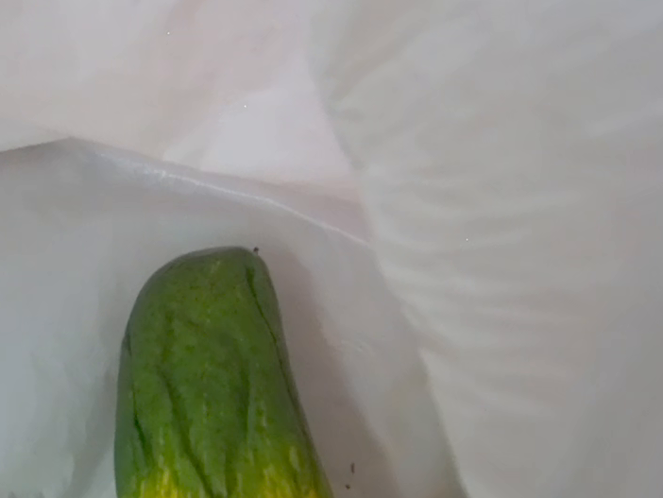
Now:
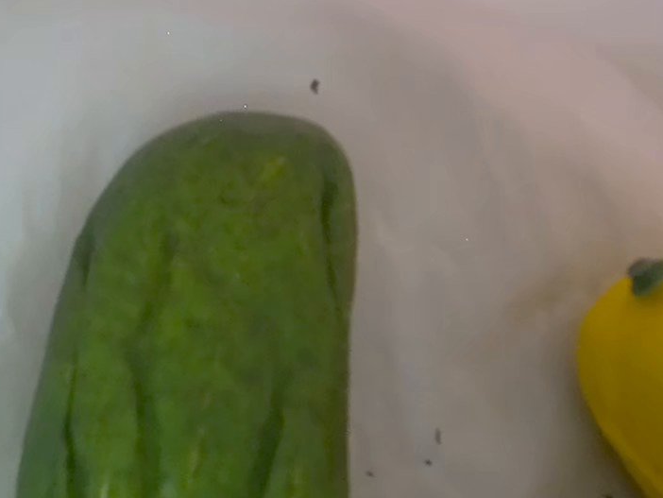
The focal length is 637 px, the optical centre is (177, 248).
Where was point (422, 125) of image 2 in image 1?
[316, 268]
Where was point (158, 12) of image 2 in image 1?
[159, 214]
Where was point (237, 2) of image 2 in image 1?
[204, 207]
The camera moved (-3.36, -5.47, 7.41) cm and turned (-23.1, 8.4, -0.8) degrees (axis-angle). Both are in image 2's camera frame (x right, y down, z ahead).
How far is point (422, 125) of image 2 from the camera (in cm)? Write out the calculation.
Match in image 1: (316, 268)
Lens distortion: small, but non-square pixels can throw off triangulation
Estimated depth ≈ 12.8 cm
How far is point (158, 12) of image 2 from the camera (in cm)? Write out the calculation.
Match in image 1: (159, 214)
Lens distortion: small, but non-square pixels can throw off triangulation
Estimated depth ≈ 12.4 cm
